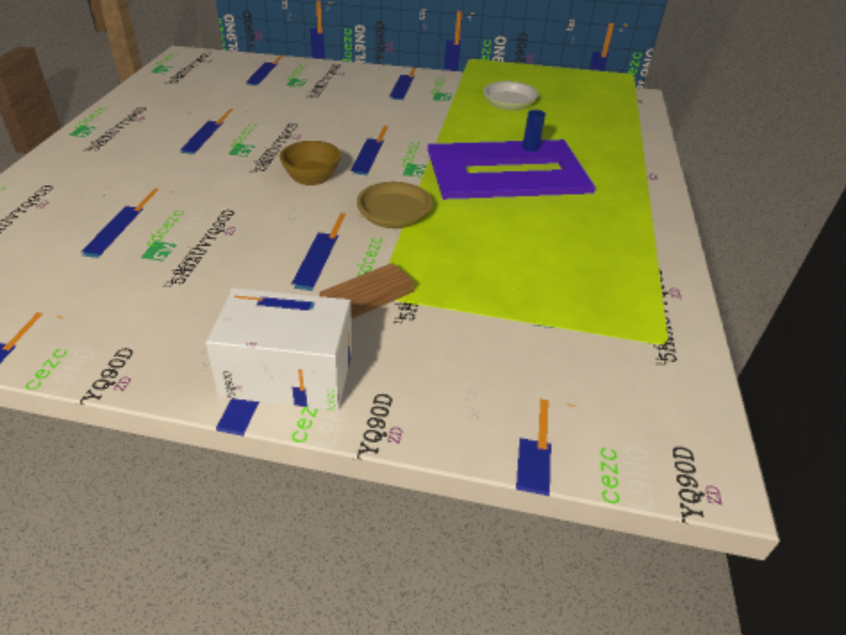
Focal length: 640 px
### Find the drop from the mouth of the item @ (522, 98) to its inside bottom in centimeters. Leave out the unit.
1.1

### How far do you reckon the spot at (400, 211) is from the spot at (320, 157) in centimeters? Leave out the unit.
14.1

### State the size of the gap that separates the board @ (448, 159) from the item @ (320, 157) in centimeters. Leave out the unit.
11.0

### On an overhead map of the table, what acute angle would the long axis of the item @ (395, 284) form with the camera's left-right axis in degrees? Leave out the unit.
37

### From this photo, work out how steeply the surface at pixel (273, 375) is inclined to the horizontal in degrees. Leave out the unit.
90

